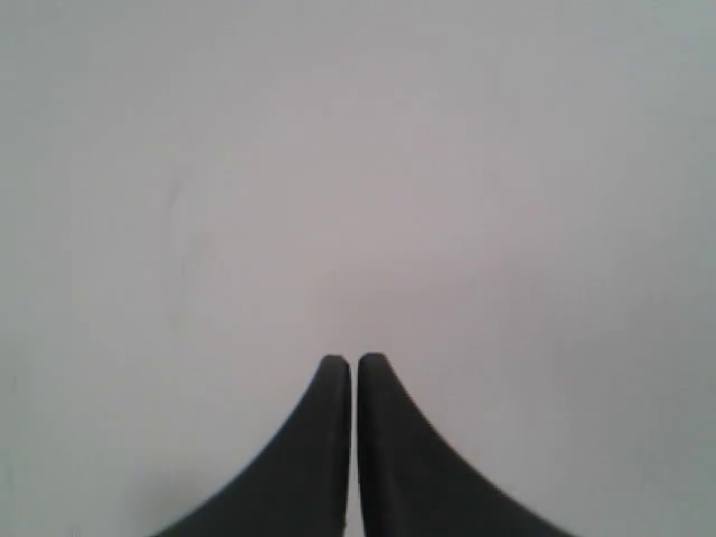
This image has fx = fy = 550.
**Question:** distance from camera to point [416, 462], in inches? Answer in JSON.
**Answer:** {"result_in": 3}

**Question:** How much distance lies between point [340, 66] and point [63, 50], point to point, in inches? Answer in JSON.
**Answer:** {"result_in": 7}

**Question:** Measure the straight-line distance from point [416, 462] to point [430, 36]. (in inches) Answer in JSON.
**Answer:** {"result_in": 11}

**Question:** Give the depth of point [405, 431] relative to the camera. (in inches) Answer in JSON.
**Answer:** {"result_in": 3}

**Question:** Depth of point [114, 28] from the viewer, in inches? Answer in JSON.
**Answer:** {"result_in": 13}

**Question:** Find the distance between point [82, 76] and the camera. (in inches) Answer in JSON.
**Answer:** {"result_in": 13}

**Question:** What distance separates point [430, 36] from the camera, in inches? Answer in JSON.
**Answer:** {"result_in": 13}

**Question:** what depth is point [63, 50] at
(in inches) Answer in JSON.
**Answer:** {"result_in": 13}

